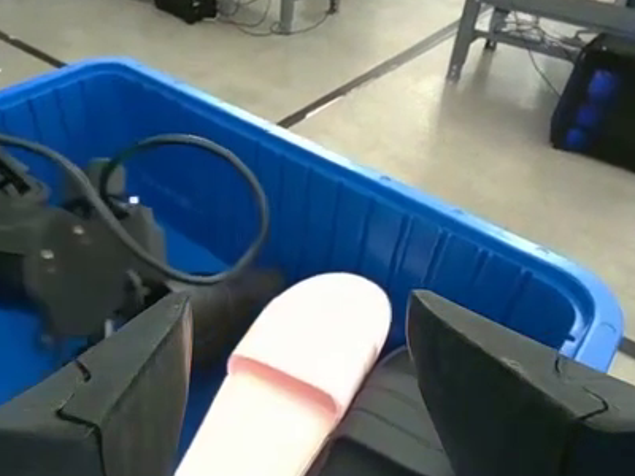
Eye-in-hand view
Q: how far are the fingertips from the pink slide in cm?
29.2

